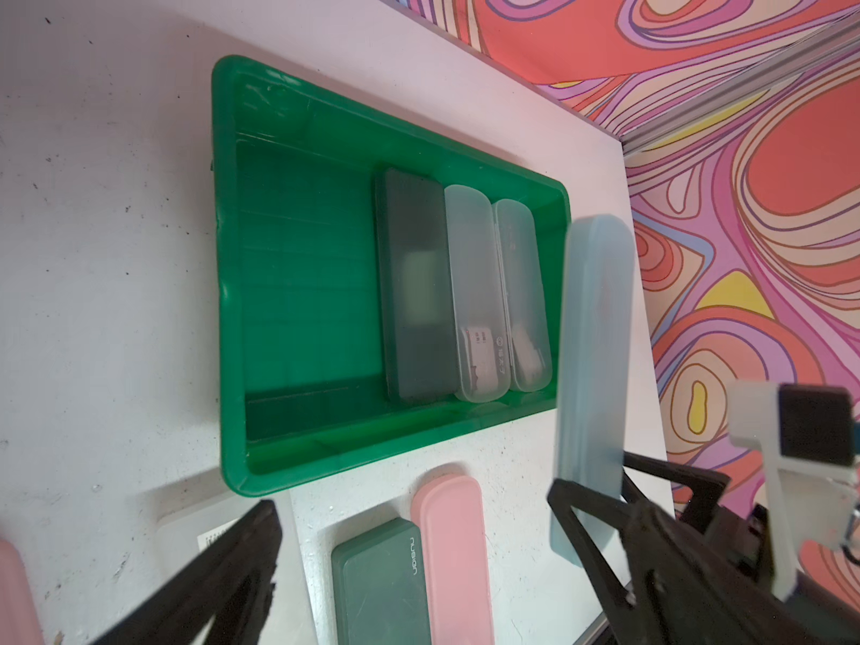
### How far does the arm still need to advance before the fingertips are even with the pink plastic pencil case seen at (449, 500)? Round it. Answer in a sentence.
The fingertips would come level with the pink plastic pencil case seen at (449, 500) after a forward move of 16 centimeters.

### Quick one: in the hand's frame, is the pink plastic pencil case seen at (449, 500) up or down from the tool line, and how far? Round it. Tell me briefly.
Move the gripper 20 centimeters down.

